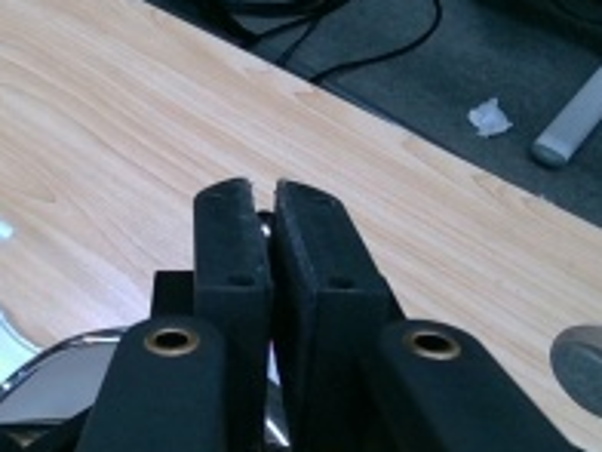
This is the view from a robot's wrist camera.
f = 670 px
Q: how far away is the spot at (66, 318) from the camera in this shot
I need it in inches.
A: 12.2 in
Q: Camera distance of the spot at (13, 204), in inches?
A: 13.6 in
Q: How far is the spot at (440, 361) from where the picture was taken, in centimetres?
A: 7.1 cm
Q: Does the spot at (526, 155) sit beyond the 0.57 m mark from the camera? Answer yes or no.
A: yes
